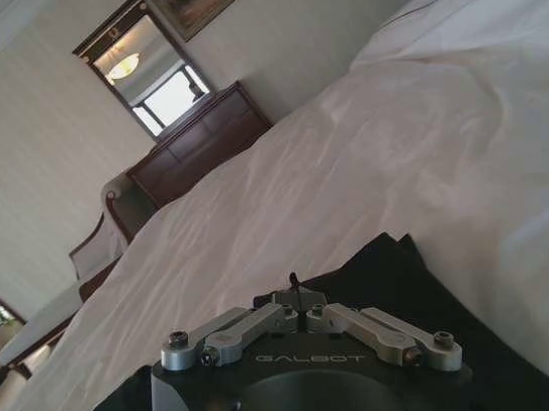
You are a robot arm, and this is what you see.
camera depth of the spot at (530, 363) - 8 inches
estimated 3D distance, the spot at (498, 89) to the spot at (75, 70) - 139 inches
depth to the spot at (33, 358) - 146 inches
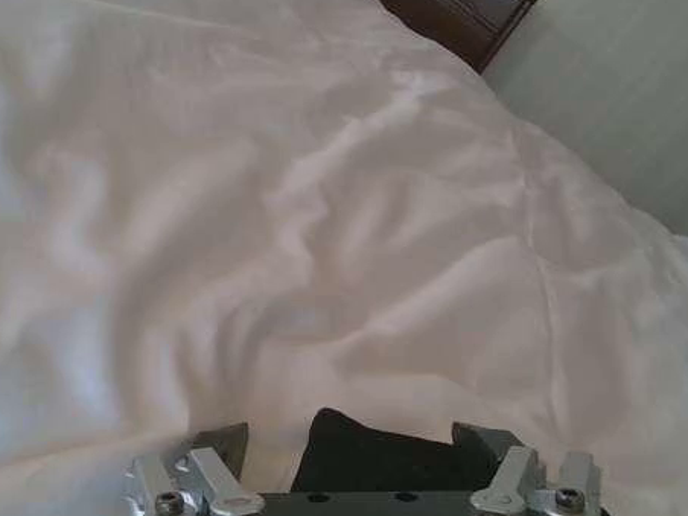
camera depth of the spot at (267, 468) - 8 inches
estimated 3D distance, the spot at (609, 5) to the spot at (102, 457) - 131 inches
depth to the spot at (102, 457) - 6 inches
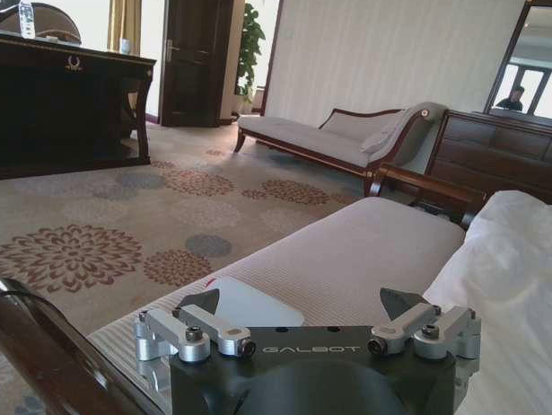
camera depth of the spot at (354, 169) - 120 inches
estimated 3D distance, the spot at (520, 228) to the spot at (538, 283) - 16 inches
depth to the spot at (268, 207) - 98 inches
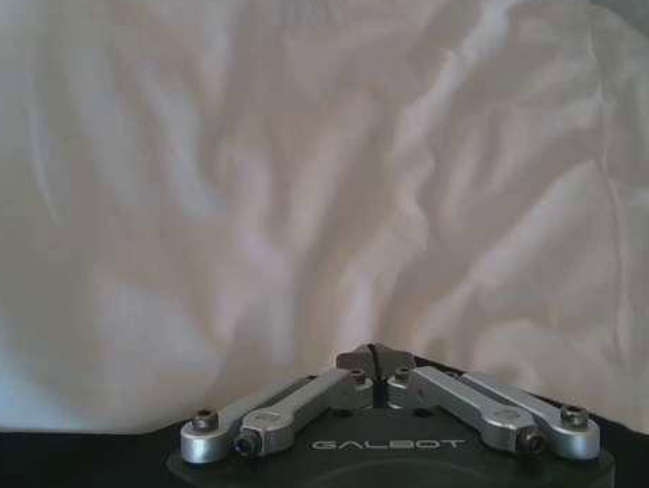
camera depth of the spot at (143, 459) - 8 inches
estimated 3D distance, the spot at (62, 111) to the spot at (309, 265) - 5 inches
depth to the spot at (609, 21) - 43 inches
